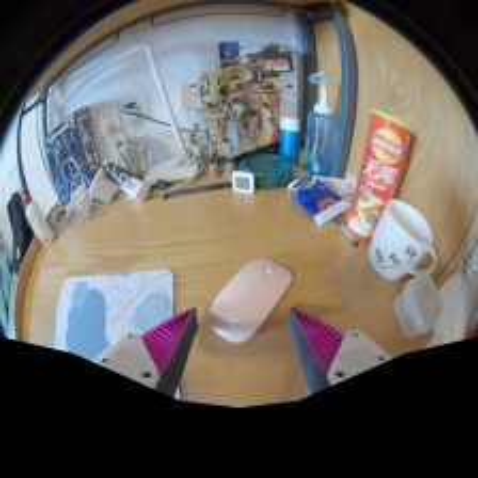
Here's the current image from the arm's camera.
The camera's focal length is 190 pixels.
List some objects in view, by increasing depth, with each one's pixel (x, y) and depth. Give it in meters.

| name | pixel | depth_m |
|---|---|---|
| red chip canister | [383, 165] | 0.179 |
| pink computer mouse | [240, 308] | 0.196 |
| beige robot figure | [212, 88] | 0.273 |
| blue pump bottle | [323, 126] | 0.320 |
| blue snack packet | [316, 199] | 0.322 |
| white digital clock | [244, 182] | 0.366 |
| white power adapter | [101, 188] | 0.370 |
| teal round container | [269, 169] | 0.414 |

